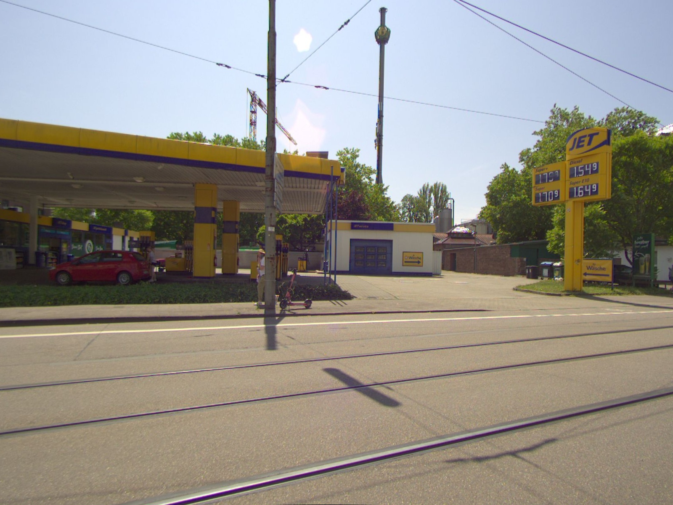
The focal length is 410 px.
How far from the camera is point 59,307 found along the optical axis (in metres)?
10.6

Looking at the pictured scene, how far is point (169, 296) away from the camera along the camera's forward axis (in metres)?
13.1

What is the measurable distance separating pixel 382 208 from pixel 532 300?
44843 mm

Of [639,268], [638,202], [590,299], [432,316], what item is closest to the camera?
[432,316]

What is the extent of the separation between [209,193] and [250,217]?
118 feet

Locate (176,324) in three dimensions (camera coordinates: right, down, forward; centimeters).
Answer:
(-351, 152, 897)

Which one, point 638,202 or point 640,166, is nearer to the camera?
point 640,166

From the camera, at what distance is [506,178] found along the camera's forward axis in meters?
45.7

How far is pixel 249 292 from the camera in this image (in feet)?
46.4

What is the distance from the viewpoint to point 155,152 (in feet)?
49.9

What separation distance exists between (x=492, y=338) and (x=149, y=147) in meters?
13.3

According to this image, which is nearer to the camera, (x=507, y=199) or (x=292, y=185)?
(x=292, y=185)

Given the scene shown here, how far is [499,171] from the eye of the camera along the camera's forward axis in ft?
150

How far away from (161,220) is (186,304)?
4932 cm

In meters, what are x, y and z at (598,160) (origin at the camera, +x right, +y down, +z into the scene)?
(12.69, -4.25, 20.33)

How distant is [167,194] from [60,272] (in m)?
10.2

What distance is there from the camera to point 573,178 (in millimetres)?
21392

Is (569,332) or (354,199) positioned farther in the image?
(354,199)

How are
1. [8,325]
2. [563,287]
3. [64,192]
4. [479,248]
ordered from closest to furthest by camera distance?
[8,325] → [563,287] → [64,192] → [479,248]

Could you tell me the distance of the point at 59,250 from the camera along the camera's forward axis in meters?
31.0

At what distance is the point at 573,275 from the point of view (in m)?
21.7

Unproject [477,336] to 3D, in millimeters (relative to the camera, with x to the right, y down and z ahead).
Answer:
(2778, 1604, 8216)

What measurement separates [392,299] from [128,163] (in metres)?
12.0
